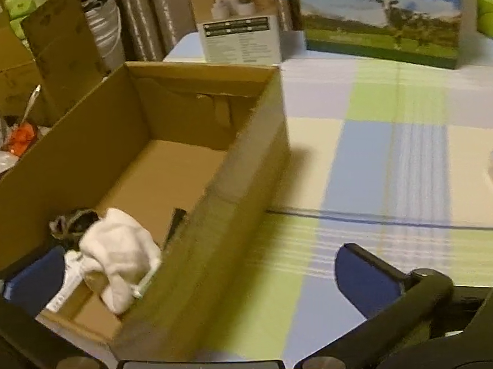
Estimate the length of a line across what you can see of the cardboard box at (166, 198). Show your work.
Real size ≈ 25.1 cm
Edge pixels: (44, 136), (251, 242)
Apparent size = √((251 - 44)² + (242 - 136)²) = 233 px
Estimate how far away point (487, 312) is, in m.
0.06
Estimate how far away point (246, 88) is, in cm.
47.3
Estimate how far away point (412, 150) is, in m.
0.48
